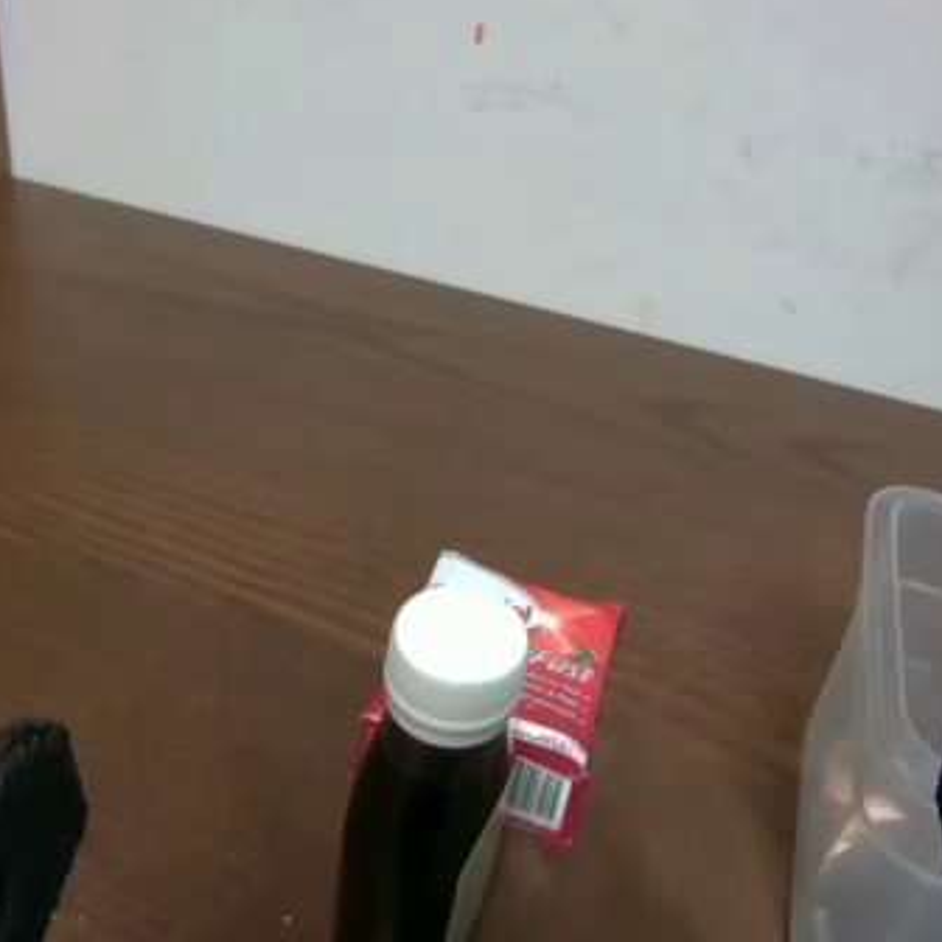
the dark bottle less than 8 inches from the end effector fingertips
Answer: yes
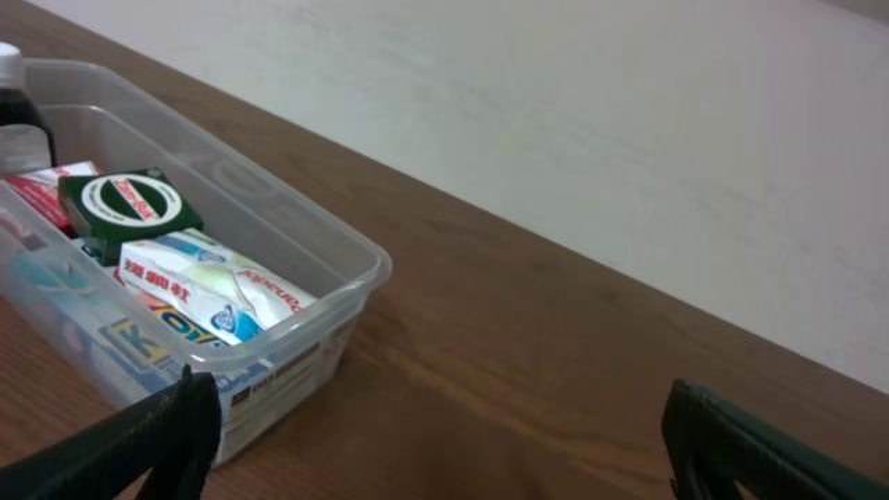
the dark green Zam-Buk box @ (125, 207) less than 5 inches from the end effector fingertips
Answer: no
